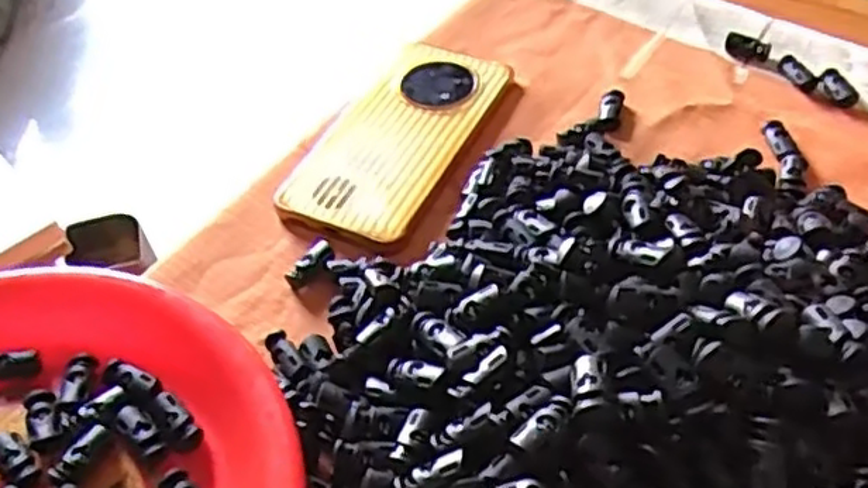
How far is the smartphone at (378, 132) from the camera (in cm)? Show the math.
Edges: (453, 51), (329, 229)
Actual span across the line of sight ≈ 12.4 cm
Span in pixels = √((453 - 329)² + (229 - 51)²) = 217 px
Focal length ≈ 850 px
Distance from the camera = focal length · actual span / span in pixels = 850 · 12.4 / 217 = 48.6 cm
